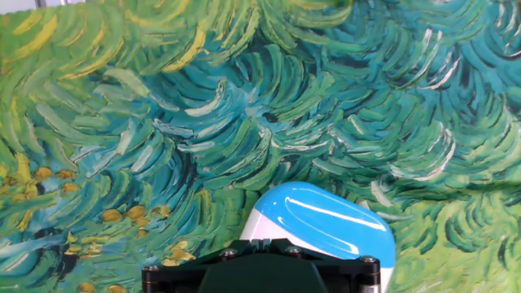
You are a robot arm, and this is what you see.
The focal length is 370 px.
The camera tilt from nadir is 13°.
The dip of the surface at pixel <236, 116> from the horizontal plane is 0°.
